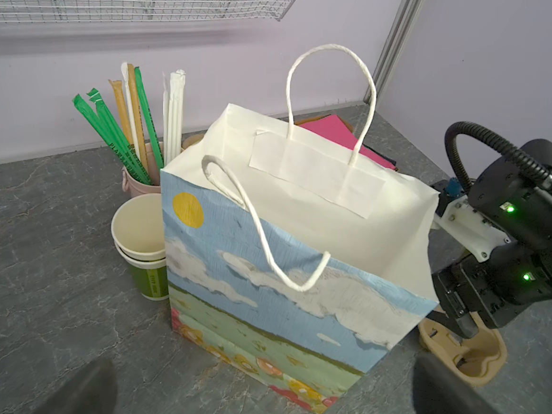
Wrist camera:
Side of the bag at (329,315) with respect to the end effector: left or right?
right
What left-right shift would put the TCP in line with the ribbed black hose at (534,171)?
right: 20.8 cm
By how much should the gripper move forward to bring its tips level with the bag?
12.2 cm
